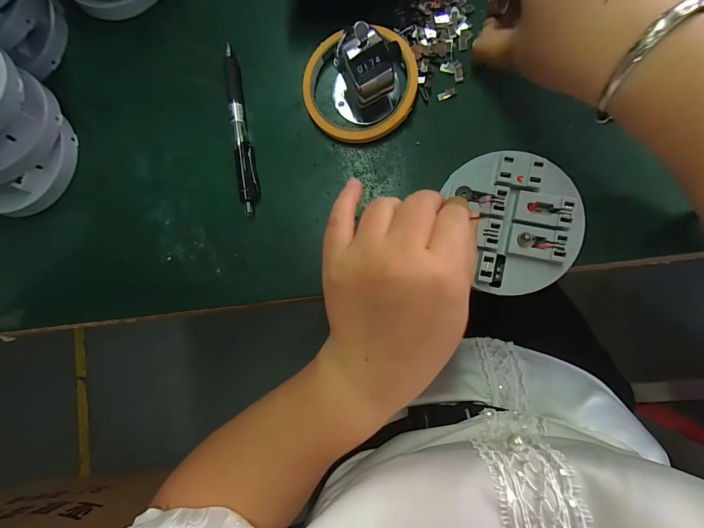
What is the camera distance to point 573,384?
0.30 metres

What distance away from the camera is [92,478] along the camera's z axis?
112.0 centimetres

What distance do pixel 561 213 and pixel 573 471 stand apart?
156 mm

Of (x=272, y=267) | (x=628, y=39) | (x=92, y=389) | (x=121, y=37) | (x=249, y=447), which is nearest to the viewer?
(x=628, y=39)

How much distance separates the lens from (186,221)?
27.5cm

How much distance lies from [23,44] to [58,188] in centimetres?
12.4

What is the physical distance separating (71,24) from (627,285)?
1248 mm

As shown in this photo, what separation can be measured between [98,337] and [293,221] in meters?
1.24

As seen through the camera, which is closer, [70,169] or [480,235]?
[480,235]

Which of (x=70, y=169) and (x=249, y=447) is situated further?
(x=70, y=169)

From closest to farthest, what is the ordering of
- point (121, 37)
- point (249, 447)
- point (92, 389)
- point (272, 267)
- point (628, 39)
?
point (628, 39) < point (249, 447) < point (272, 267) < point (121, 37) < point (92, 389)

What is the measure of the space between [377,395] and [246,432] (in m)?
0.12

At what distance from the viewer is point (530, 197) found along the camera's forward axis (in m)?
0.23

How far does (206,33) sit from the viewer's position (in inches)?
11.12

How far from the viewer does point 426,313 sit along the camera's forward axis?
0.533 feet

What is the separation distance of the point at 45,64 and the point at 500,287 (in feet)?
1.41

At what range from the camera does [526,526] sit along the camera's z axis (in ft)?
0.52

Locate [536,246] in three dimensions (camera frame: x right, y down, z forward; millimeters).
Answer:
(129, -12, 228)

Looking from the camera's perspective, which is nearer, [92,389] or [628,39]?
[628,39]

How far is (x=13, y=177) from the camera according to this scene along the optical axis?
0.26 m

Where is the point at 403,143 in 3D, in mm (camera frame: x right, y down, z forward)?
(42, -98, 265)

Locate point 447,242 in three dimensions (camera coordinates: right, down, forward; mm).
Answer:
(50, -12, 172)

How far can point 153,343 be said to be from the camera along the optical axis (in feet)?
4.27
